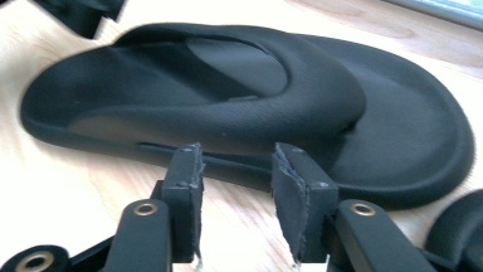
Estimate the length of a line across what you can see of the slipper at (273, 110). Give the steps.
Real size ≈ 28.5 cm
Endpoints: (41, 74), (471, 141)
Apparent size = √((471 − 41)² + (141 − 74)²) = 435 px
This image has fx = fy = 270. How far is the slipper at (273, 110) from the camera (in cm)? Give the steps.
Distance = focal length × real size / apparent size = 270 × 28.5 / 435 = 17.7 cm
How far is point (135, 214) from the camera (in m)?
0.068
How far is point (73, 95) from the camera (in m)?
0.199
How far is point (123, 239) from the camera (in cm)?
5.9
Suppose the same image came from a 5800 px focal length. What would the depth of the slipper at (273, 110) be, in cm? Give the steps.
Distance = focal length × real size / apparent size = 5800 × 28.5 / 435 = 380.0 cm
